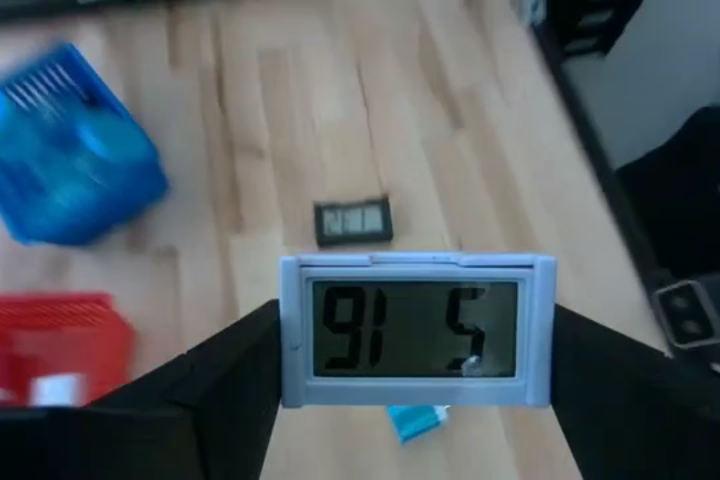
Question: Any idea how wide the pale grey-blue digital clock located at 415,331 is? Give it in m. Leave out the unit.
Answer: 0.033

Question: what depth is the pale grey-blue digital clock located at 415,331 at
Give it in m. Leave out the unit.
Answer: 0.093

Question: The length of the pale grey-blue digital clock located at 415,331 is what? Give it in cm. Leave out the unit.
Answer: 5.9

